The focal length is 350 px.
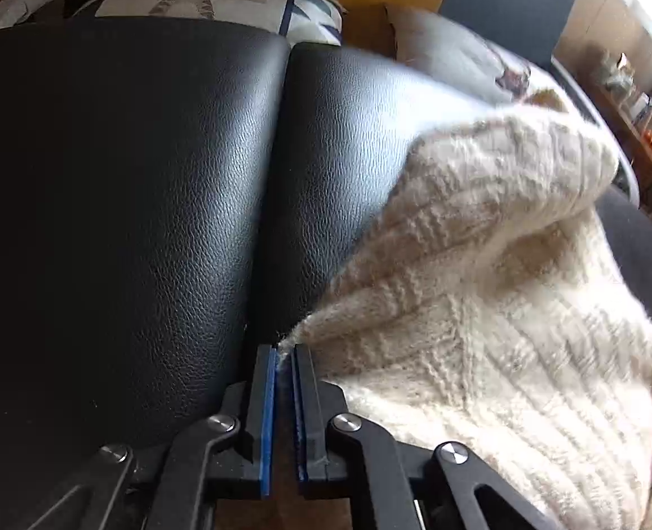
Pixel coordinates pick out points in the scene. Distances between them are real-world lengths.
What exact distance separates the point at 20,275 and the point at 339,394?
0.150 meters

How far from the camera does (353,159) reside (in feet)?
0.681

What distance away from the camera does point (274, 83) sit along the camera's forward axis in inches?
8.70

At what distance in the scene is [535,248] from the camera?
164 mm

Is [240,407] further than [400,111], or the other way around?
[400,111]

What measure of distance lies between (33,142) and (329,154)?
0.186 metres

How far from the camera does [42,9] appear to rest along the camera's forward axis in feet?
0.985

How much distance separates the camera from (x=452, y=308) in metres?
0.145

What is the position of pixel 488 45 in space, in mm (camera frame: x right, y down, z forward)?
(366, -459, 577)

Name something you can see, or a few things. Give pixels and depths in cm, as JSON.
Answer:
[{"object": "cream knit sweater", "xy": [502, 308], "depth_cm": 15.3}, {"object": "black padded desk", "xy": [91, 206], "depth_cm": 14.1}]

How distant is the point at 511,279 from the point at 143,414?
179mm

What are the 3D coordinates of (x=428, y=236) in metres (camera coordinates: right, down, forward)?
(0.043, -0.012, 0.142)

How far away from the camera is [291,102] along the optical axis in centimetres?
21.7

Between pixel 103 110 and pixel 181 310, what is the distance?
14.2 centimetres

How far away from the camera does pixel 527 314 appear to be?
0.155 metres

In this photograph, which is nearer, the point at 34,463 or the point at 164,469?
the point at 164,469

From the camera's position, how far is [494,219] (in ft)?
0.461

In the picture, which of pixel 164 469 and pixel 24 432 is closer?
pixel 164 469
